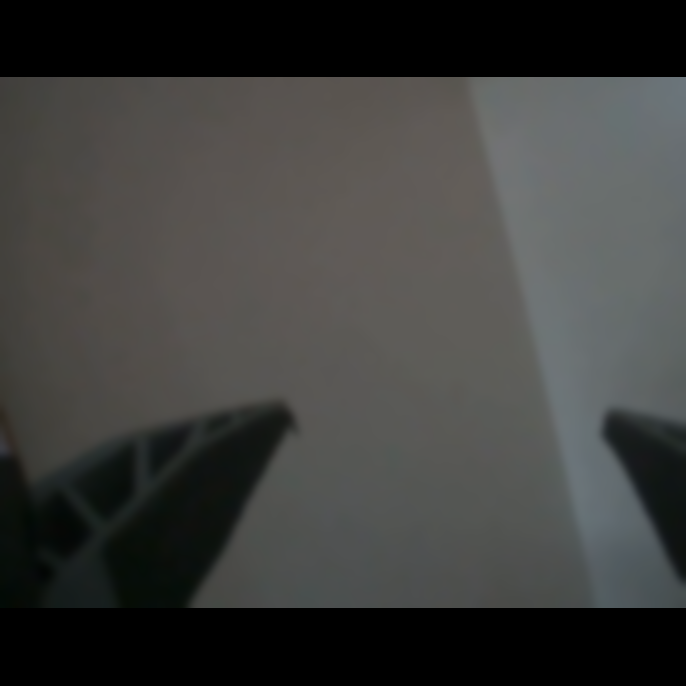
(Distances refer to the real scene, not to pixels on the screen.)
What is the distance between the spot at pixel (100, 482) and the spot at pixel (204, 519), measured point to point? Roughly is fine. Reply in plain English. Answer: Just about 2cm.
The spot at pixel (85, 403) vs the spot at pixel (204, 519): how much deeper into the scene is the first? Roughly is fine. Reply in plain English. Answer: That's about 16cm.
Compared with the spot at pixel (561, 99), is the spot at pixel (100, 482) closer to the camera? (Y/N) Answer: Y
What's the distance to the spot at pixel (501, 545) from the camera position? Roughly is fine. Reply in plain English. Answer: It's about 48cm away.
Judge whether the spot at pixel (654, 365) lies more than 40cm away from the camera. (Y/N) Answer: Y
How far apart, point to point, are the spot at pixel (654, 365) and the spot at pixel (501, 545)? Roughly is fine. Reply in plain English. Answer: They're about 26cm apart.
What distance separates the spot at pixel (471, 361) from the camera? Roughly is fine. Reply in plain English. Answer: That's 47cm.
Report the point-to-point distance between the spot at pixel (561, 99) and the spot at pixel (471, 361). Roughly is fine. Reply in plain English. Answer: It comes to 31cm.
